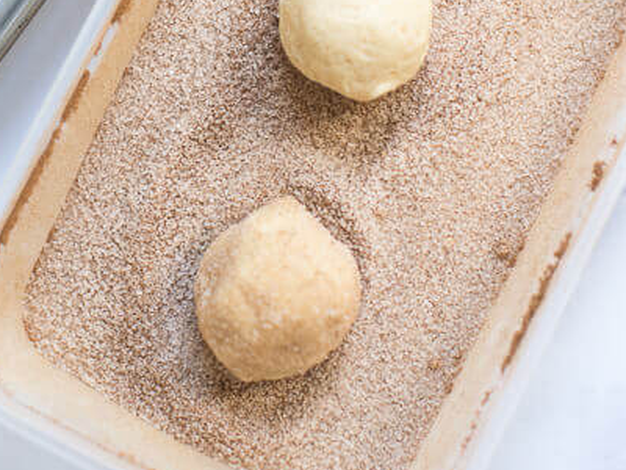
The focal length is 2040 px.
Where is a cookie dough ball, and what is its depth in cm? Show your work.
Position in the image: (276, 293)
Edges: (244, 383), (305, 210)
Apparent size = √((305 - 244)² + (383 - 210)²) = 183 px
Actual size ≈ 3.9 cm
Distance from the camera = focal length · actual size / apparent size = 2040 · 3.9 / 183 = 43.5 cm
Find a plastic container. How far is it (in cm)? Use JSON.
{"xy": [532, 270], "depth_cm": 44.2}
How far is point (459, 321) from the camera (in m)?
0.443
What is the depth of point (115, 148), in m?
0.450
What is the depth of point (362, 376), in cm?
44.4
